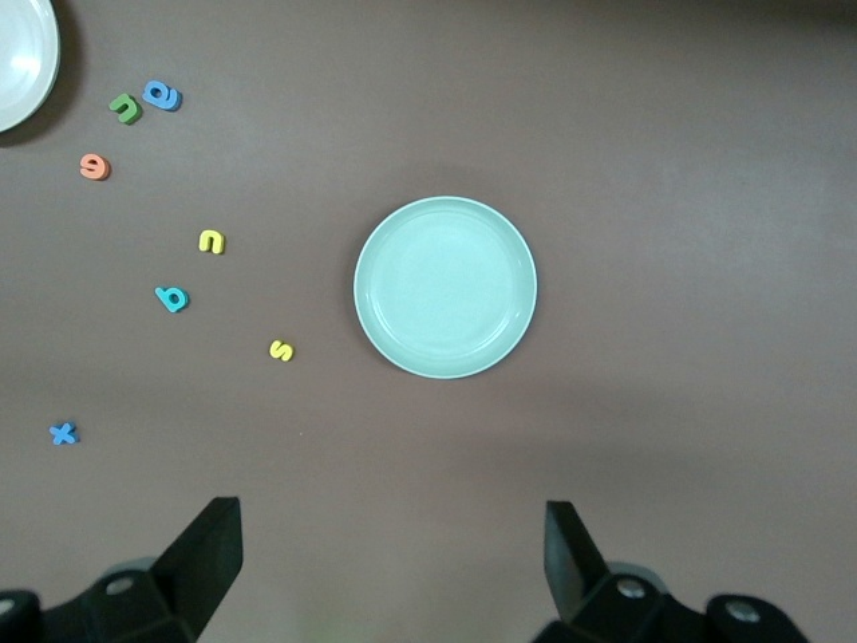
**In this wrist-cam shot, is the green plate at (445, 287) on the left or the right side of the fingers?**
Aligning the TCP with the green plate at (445, 287) requires a shift to the right.

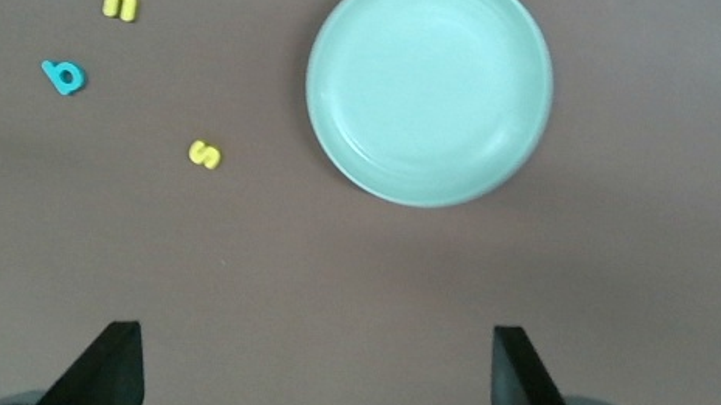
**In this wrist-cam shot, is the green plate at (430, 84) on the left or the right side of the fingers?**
Aligning the TCP with the green plate at (430, 84) requires a shift to the right.

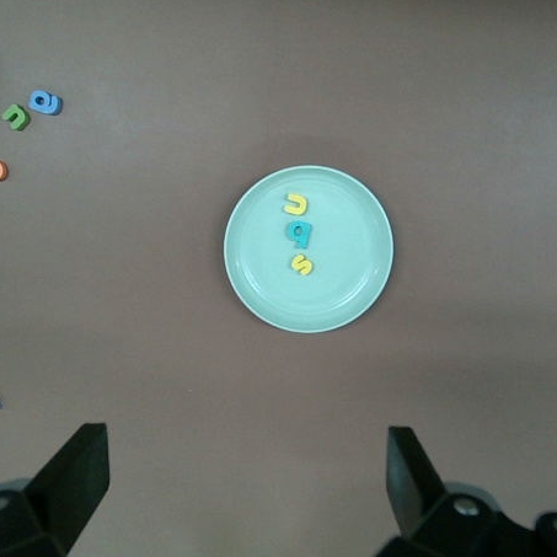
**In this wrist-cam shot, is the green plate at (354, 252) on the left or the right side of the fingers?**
Aligning the TCP with the green plate at (354, 252) requires a shift to the right.

